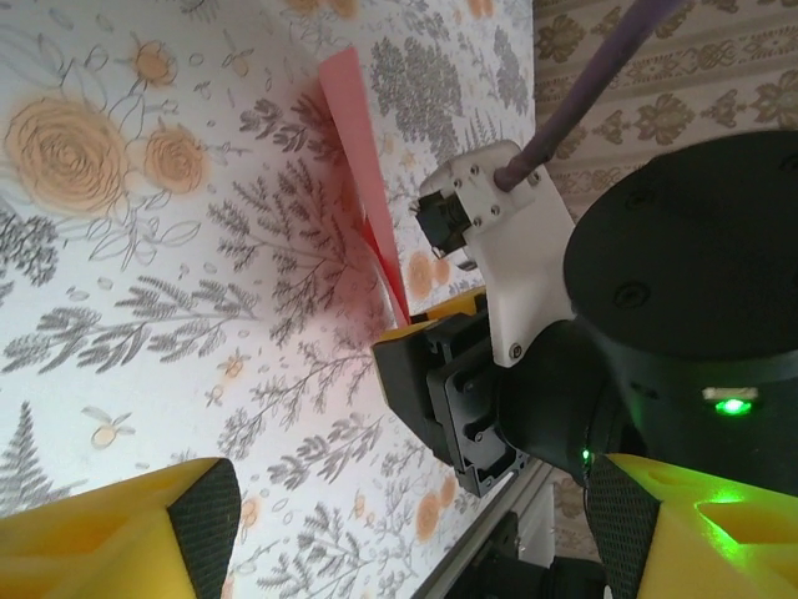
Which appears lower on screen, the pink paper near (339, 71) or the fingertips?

the fingertips

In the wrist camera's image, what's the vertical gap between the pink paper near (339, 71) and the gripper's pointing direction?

up: 2.7 in

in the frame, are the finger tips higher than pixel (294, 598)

yes

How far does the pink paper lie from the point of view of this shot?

approximately 10.9 in

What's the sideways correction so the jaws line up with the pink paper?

left: 1.5 in

